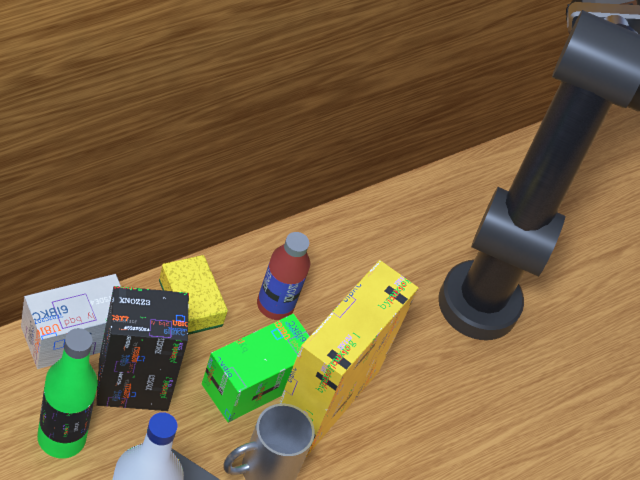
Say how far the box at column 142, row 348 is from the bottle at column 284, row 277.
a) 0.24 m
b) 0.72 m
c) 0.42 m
a
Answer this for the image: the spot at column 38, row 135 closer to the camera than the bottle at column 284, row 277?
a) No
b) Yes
a
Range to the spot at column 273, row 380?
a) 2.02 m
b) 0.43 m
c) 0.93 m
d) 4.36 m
a
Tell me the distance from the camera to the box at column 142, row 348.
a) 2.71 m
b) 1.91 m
b
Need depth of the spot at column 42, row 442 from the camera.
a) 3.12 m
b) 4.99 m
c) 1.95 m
c
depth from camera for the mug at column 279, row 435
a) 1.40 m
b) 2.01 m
b
